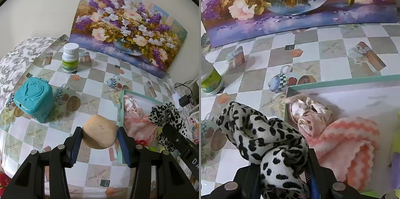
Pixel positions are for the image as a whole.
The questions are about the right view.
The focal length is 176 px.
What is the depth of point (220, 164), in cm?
29.7
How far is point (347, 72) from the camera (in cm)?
33.0
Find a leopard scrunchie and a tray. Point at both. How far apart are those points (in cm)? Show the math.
Leopard scrunchie: at (268, 142), depth ≈ 9.5 cm
Tray: at (390, 99), depth ≈ 26.6 cm
Difference across the image ≈ 19.9 cm
Depth difference = 26.6 − 9.5 = 17.1 cm
Straight-line distance = √(difference across the image² + depth difference²) = √(19.9² + 17.1²) = 26.2 cm
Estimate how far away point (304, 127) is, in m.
0.242
